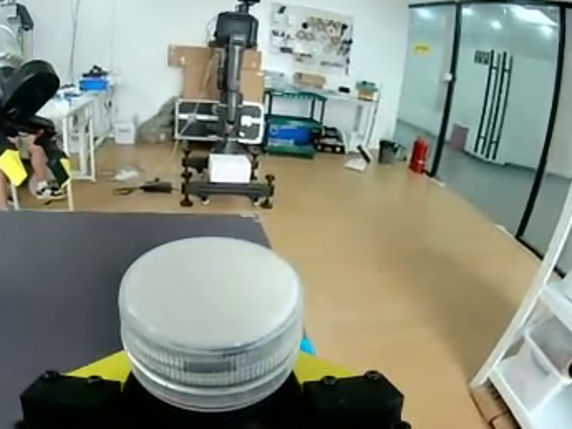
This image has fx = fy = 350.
Out of the point at (125, 96) and the point at (481, 95), the one further from the camera is the point at (125, 96).
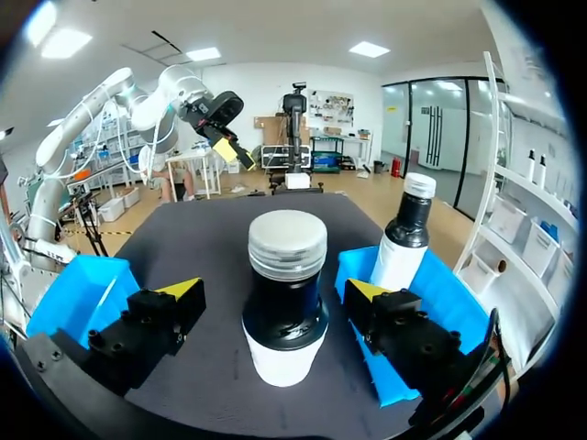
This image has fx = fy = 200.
Out of the point at (239, 175) and the bottle at pixel (286, 276), the one further from the camera is the point at (239, 175).
